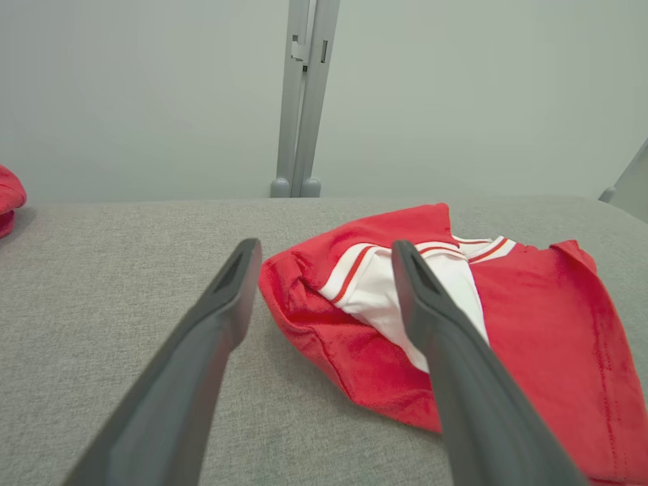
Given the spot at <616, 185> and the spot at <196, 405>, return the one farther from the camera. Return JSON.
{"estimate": "spot at <616, 185>"}
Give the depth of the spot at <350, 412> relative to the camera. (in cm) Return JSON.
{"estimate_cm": 19.3}
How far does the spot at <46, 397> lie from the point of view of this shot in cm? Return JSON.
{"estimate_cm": 17.1}
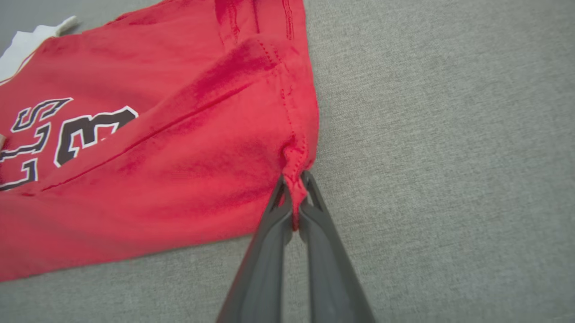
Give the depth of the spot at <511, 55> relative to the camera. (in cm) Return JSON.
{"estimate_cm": 13.7}
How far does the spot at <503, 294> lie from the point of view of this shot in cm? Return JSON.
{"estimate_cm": 10.1}
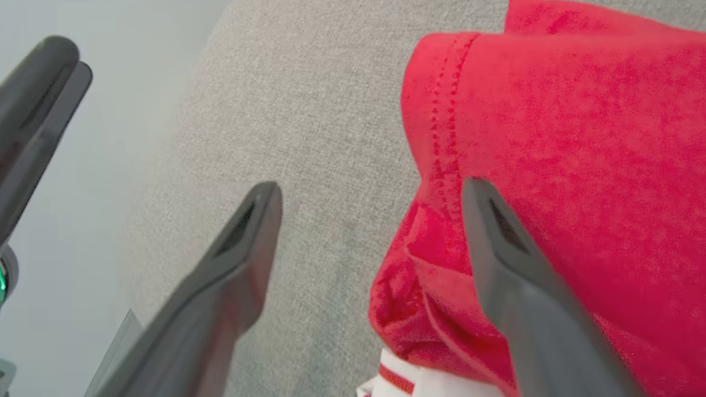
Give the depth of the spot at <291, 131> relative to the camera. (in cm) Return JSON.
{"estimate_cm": 26.6}
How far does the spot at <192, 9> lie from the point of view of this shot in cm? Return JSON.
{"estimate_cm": 85.2}
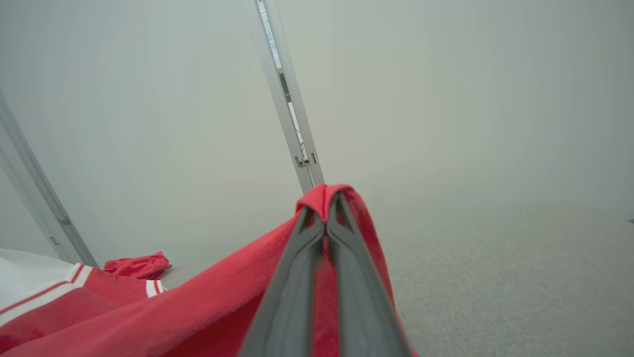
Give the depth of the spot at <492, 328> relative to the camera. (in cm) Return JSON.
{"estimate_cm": 24.0}
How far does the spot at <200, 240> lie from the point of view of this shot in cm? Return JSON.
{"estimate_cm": 90.2}
